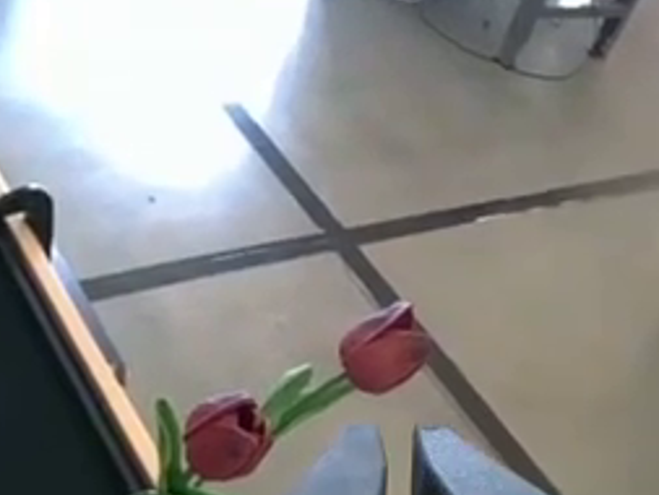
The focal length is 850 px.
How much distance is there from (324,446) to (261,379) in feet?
0.71

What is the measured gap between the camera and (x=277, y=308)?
205.8 centimetres

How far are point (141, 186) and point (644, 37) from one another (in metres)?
2.67

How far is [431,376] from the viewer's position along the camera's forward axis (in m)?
2.02

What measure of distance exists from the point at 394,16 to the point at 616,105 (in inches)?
36.66

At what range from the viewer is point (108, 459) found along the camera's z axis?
0.68 m

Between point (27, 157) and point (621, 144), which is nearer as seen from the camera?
point (27, 157)

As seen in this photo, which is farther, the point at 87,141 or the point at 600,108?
the point at 600,108

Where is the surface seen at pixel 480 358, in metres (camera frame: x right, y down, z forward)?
(0.377, 0.278, 2.111)

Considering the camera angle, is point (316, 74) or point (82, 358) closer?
point (82, 358)

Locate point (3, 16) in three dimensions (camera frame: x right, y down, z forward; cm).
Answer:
(-100.9, -70.9, 270.7)

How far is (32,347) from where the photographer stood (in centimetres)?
74.1

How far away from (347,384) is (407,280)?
1.86m

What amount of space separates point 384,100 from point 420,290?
0.92 m

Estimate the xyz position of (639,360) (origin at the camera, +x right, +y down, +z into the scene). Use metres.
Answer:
(0.839, 0.308, 2.276)

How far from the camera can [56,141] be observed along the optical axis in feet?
7.60

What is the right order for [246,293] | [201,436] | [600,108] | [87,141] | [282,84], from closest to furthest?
1. [201,436]
2. [246,293]
3. [87,141]
4. [282,84]
5. [600,108]

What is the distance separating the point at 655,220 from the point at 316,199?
46.60 inches

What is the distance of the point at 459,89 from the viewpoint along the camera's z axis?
3.13 m

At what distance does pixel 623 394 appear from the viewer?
2.15 meters

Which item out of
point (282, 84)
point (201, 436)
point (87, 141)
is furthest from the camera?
point (282, 84)

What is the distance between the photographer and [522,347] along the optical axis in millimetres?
2188

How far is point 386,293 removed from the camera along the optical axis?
2203mm
